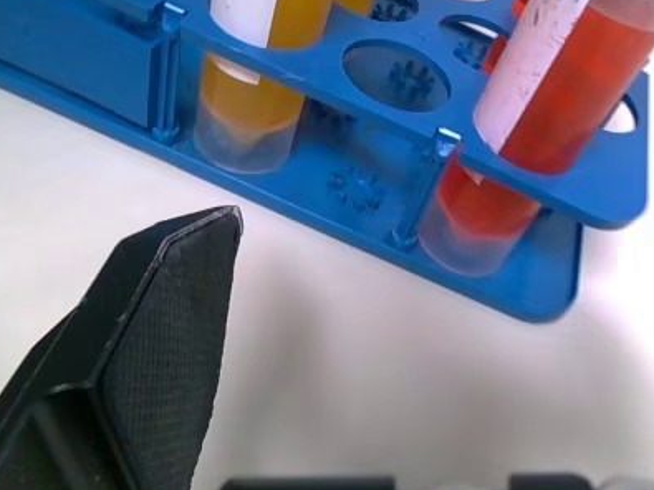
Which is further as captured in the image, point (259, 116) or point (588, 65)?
point (259, 116)

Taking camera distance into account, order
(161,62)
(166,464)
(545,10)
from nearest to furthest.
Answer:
(166,464)
(545,10)
(161,62)

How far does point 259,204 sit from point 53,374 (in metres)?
0.126

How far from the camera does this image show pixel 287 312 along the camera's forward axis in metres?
0.169

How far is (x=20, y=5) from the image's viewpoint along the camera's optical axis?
0.168 m

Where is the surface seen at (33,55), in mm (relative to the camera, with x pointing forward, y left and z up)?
(177, 75, 49)

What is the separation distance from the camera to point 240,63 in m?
0.155

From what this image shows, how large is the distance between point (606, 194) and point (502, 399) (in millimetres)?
58

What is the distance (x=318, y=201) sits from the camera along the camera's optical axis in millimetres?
187

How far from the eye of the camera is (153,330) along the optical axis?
0.075 metres

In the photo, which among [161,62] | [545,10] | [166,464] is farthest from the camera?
[161,62]

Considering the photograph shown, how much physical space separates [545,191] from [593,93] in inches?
0.98

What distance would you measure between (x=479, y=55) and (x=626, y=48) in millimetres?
76

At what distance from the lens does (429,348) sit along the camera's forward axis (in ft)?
0.565

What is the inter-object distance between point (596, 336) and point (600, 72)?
88mm

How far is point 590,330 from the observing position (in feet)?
0.621

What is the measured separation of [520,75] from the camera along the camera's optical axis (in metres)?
0.140

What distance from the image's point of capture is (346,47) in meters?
0.165

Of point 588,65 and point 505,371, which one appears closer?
point 588,65

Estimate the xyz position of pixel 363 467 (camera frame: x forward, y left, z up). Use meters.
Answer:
(0.148, -0.008, -0.049)

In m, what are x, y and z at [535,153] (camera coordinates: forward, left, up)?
(0.147, -0.048, 0.021)

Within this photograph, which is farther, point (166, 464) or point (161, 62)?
point (161, 62)
